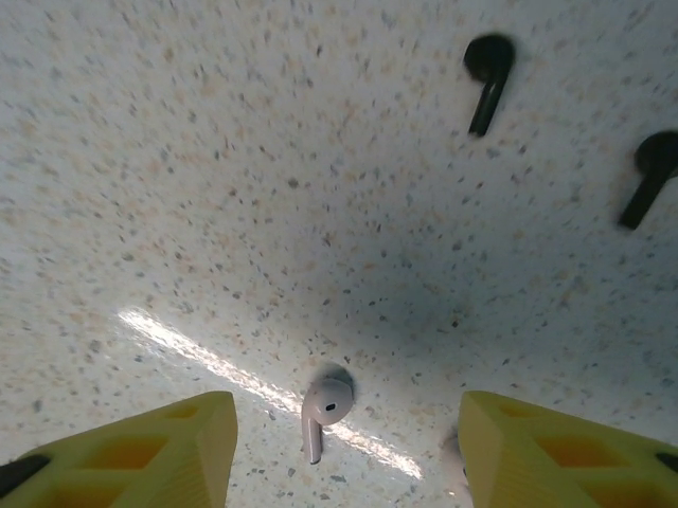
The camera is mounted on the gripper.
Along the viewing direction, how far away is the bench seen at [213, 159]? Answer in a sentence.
It's about 15.4 cm away.
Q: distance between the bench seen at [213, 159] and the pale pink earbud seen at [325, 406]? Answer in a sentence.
They're about 9.8 cm apart.
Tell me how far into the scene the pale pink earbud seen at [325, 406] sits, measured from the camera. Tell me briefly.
Maybe 14.4 cm.
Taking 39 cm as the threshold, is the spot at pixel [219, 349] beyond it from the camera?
no
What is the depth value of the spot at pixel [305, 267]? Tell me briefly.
15.1 cm, roughly.
